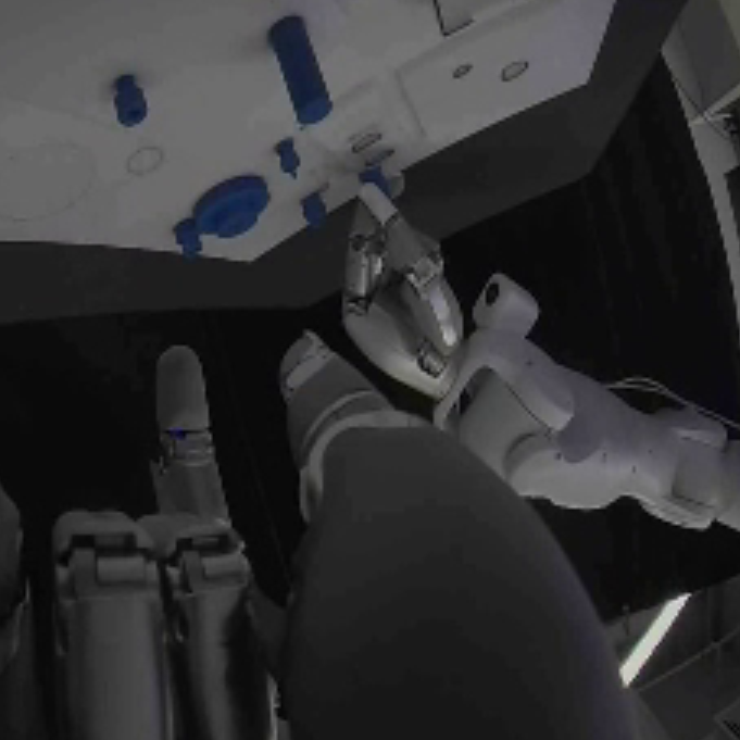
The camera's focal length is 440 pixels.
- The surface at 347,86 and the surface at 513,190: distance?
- I get 473 mm.
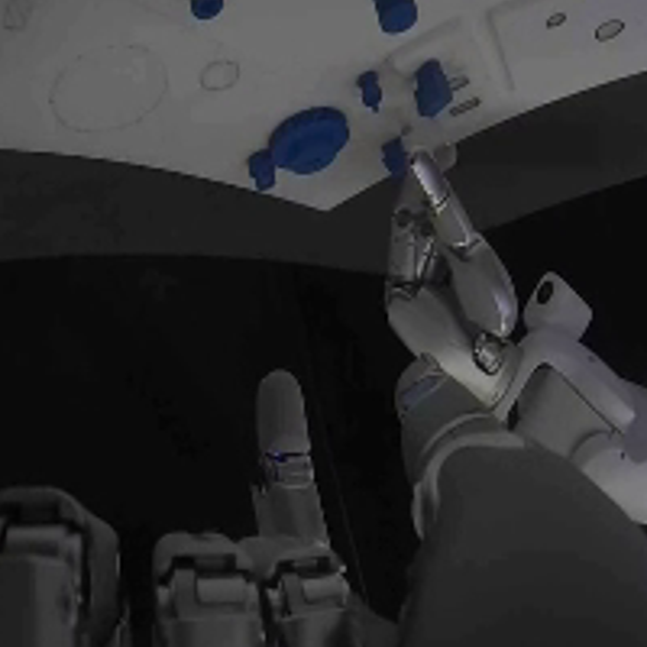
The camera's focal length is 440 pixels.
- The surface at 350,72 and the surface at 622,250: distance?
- I get 1103 mm.
